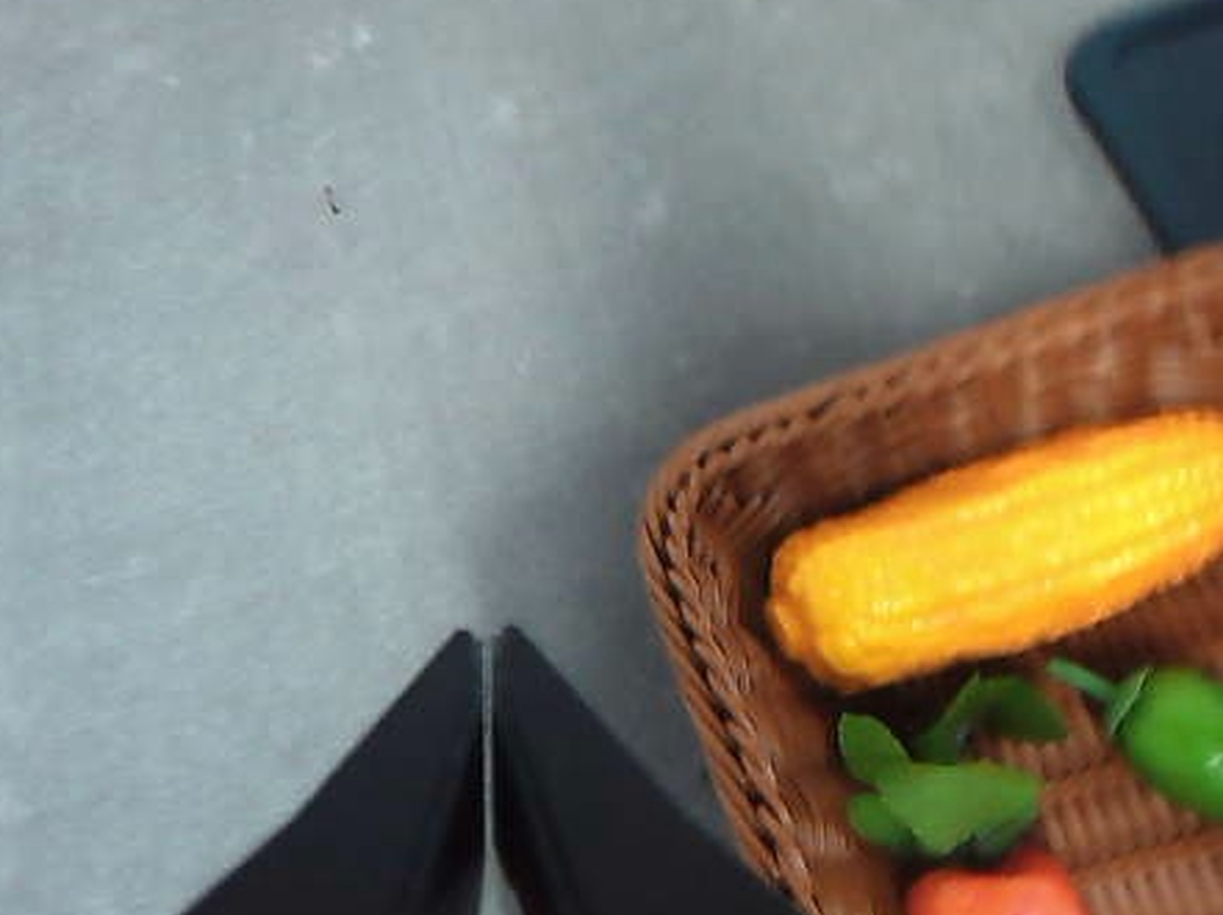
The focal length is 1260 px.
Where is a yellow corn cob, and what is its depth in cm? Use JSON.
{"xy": [1002, 553], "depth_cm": 31.3}
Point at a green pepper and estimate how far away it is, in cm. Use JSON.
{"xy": [1185, 730], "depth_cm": 29.9}
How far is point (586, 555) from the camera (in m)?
0.408
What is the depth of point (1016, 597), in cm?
31.2
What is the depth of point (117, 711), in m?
0.428
